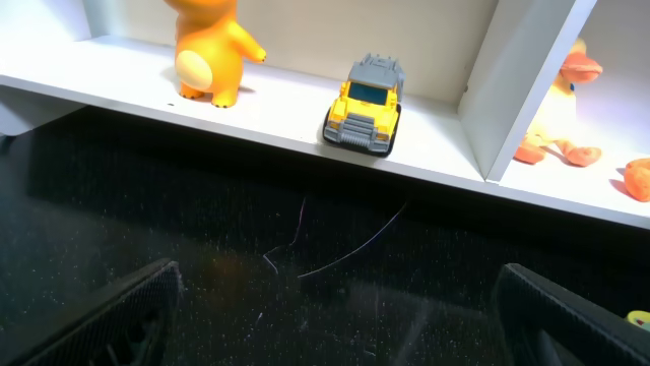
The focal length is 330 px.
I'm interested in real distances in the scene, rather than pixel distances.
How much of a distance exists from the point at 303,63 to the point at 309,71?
1.4 cm

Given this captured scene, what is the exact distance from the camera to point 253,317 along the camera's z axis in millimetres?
256

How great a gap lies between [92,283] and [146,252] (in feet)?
0.150

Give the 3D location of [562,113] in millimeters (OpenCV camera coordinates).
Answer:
(247, -71, 330)

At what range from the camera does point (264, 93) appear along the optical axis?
382 mm

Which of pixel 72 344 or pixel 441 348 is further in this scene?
pixel 441 348

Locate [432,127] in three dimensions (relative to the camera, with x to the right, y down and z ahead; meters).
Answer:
(0.126, -0.062, 0.363)

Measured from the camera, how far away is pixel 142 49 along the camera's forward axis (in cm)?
45.5

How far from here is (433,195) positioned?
0.435 metres

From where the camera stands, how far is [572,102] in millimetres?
331

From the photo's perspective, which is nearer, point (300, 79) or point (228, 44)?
point (228, 44)

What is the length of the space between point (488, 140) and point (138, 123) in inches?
18.06

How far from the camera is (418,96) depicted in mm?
444

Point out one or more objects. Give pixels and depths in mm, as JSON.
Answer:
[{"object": "shelf", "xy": [285, 126], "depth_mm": 313}]

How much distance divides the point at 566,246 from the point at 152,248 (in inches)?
17.80

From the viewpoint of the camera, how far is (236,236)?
32.8 cm

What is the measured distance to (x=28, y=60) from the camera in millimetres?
377

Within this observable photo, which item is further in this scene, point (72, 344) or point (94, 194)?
point (94, 194)
